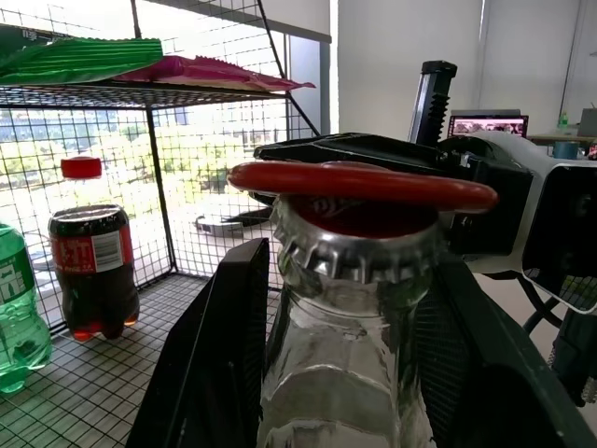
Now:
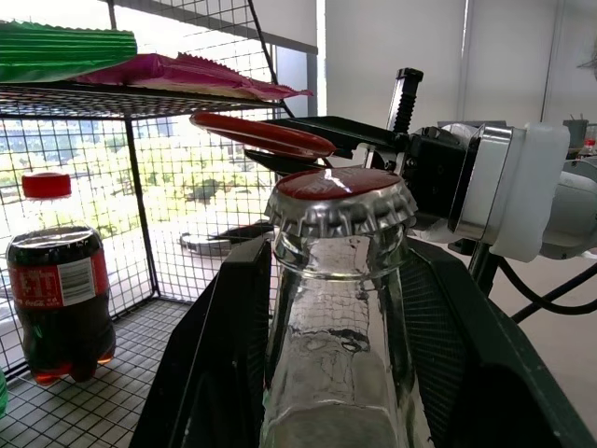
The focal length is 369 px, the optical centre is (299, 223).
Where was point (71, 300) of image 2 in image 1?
[102, 267]
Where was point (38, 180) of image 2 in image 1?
[74, 163]
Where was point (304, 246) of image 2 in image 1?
moved
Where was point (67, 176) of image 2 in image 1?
[98, 160]
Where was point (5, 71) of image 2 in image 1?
[67, 75]
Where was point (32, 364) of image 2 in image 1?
[70, 323]
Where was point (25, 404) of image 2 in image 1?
[66, 355]
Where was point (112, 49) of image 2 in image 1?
[143, 54]
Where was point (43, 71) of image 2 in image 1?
[93, 74]
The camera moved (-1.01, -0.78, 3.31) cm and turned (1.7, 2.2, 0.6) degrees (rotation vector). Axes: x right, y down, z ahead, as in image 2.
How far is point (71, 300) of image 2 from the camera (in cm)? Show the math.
In image 1: (102, 267)
Lens distortion: small
Without the rotation = (102, 267) rotated by (-1.7, -2.2, -0.6) degrees = (83, 281)
Shift in y = 281 - 300 = -19 px
Pixels from centre = 281 - 223 = 58 px
Depth = (focal length × move down - pixels from centre × move ahead) / shift = (369 × (-0.78) - 58 × 3.31) / (-19) = (-287.82 - 191.98) / (-19) = -479.8 / (-19) = 25.3 cm
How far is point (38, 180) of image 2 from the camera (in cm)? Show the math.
In image 1: (74, 163)
Lens distortion: small
Without the rotation = (74, 163) rotated by (-1.7, -2.2, -0.6) degrees = (55, 175)
Shift in x = 55 - 38 = 17 px
Pixels from centre = 55 - 299 = -244 px
Depth = (focal length × move right - pixels from centre × move ahead) / shift = (369 × (-1.01) - (-244) × 3.31) / 17 = (-372.69 - (-807.64)) / 17 = 434.95 / 17 = 25.6 cm
